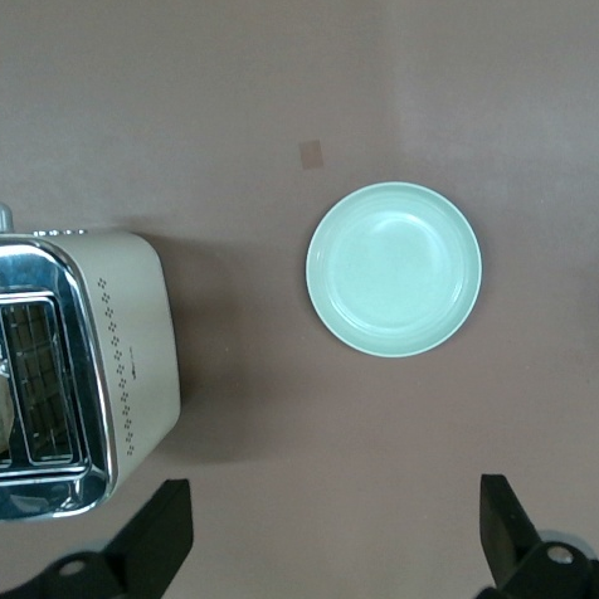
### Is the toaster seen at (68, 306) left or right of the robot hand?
left

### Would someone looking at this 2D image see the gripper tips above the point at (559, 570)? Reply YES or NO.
YES

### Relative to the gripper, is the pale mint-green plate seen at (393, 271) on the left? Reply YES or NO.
NO

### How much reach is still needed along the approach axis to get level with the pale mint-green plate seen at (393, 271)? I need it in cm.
41.4 cm

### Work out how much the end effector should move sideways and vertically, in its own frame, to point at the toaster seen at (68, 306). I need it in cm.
left by 23.5 cm and up by 3.9 cm

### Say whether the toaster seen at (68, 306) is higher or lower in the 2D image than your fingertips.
higher

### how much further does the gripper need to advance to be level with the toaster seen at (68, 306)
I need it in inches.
9.2 in

